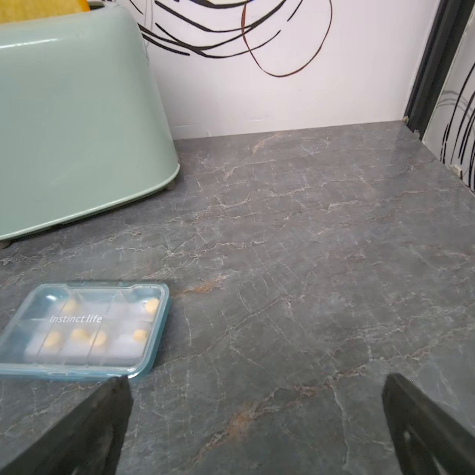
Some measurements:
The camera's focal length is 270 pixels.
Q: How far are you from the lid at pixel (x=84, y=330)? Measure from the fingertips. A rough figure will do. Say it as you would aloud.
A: one hundred fifty-five millimetres
